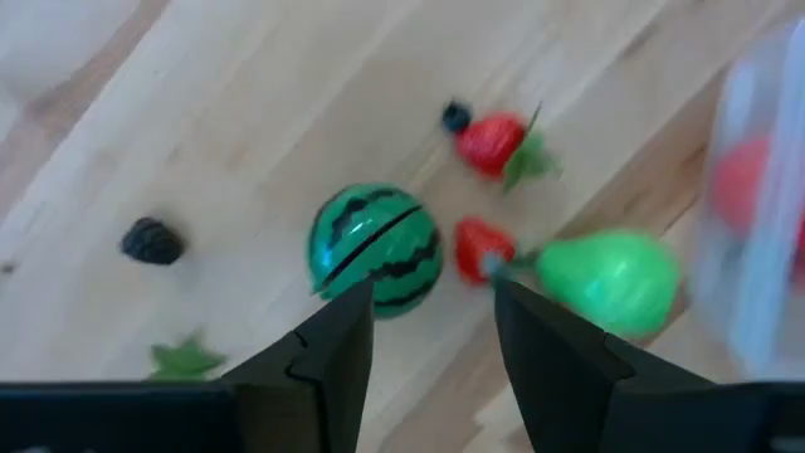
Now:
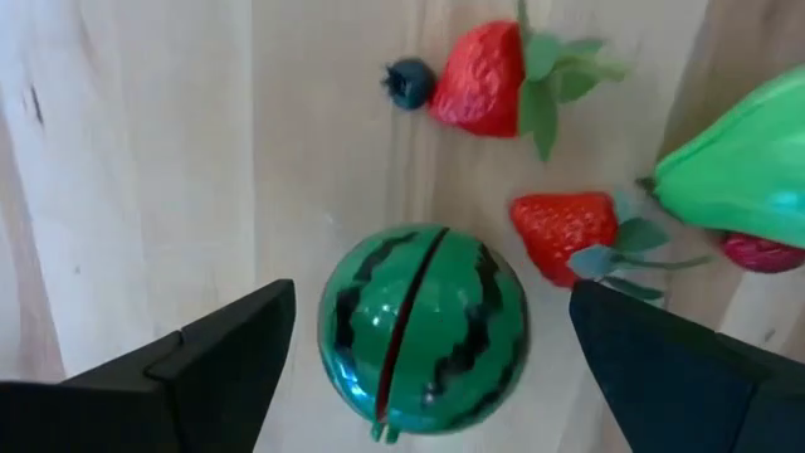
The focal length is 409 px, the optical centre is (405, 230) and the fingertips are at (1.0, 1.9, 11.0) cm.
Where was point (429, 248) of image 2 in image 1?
[409, 209]
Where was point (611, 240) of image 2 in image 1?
[508, 258]
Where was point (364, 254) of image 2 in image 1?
[373, 188]
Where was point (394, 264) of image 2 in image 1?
[388, 203]
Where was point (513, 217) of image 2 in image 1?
[458, 227]
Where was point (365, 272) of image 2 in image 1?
[373, 196]
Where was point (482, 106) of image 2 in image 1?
[489, 151]
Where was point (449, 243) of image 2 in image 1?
[420, 214]
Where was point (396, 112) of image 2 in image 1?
[435, 129]
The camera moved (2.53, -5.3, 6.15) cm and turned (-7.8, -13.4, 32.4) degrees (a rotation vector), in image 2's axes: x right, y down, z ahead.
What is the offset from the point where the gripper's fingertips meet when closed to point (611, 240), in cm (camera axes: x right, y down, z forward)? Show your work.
Same point in image 1: (508, 258)
Lens distortion: small
With the camera's turn undone = (508, 258) rotated by (7.8, 13.4, -32.4) degrees = (597, 111)
Shift in y = 111 - 240 = -129 px
Pixels from centre = 111 - 230 = -119 px
Depth = (focal length × move down - pixels from centre × move ahead) / shift = (409 × (-5.3) - (-119) × 6.15) / (-129) = (-2167.7 - (-731.85)) / (-129) = -1435.85 / (-129) = 11.1 cm
Right of the camera = (x - centre x) × depth / focal length = (611 - 405) × 11.1 / 409 = 5.6 cm
Down from the camera = (y - centre y) × depth / focal length = (240 - 230) × 11.1 / 409 = 0.3 cm
Offset = (right, down, depth) - fingertips = (5.6, 0.3, 11.1) - (1.0, 1.9, 11.0) = (4.6, -1.6, 0.1) cm
Between the fingers? maybe
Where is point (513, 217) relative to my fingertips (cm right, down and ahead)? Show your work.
Same point in image 1: (458, 227)
Lens distortion: small
With the camera's turn undone = (458, 227) rotated by (7.8, 13.4, -32.4) degrees = (530, 114)
Shift in y = 114 - 217 = -103 px
Pixels from centre = 114 - 230 = -116 px
Depth = (focal length × move down - pixels from centre × move ahead) / shift = (409 × (-5.3) - (-116) × 6.15) / (-103) = (-2167.7 - (-713.4)) / (-103) = -1454.3 / (-103) = 14.1 cm
Right of the camera = (x - centre x) × depth / focal length = (513 - 405) × 14.1 / 409 = 3.7 cm
Down from the camera = (y - centre y) × depth / focal length = (217 - 230) × 14.1 / 409 = -0.4 cm
Offset = (right, down, depth) - fingertips = (3.7, -0.4, 14.1) - (1.0, 1.9, 11.0) = (2.7, -2.3, 3.1) cm
Between the fingers? no
